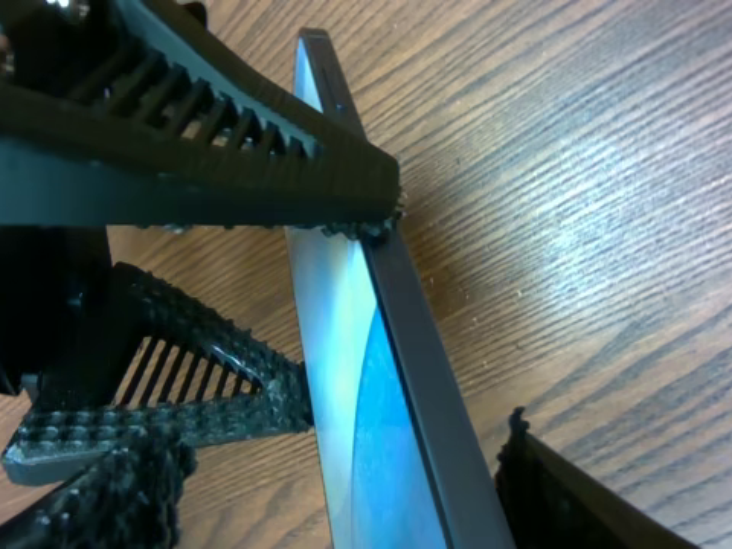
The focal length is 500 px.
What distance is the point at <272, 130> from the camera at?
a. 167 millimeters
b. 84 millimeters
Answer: b
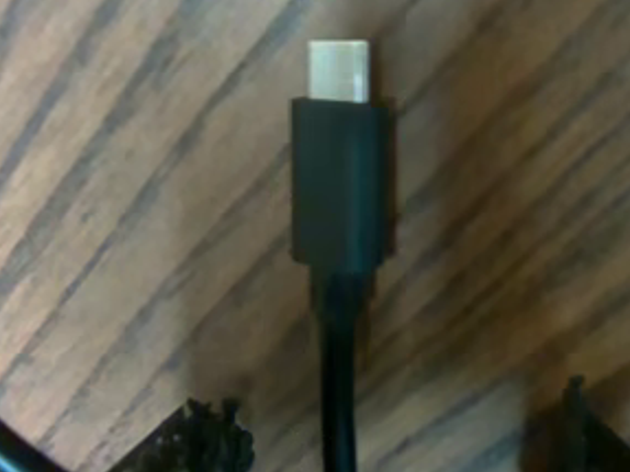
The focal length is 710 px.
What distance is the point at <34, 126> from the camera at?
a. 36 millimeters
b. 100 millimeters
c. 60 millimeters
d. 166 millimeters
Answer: b
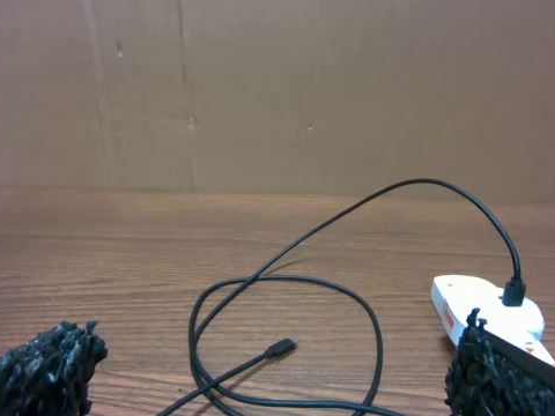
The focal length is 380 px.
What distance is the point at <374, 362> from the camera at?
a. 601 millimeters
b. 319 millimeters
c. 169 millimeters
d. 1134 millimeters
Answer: b
